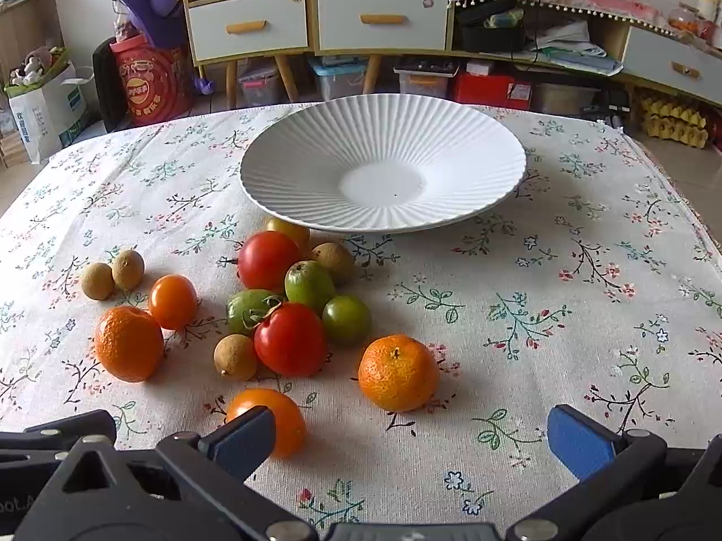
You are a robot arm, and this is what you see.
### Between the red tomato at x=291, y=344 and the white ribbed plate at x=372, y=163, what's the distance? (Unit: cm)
roughly 19.9 centimeters

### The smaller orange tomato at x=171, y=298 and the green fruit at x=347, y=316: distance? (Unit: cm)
roughly 10.3 centimeters

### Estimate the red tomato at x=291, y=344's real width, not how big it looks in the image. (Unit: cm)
roughly 3.6 centimeters

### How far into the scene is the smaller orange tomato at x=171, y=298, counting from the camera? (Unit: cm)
roughly 21.1 centimeters

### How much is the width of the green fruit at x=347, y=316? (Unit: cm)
roughly 2.5 centimeters

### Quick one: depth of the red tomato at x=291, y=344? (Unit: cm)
roughly 19.8 centimeters

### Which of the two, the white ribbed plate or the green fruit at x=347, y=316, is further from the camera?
the white ribbed plate

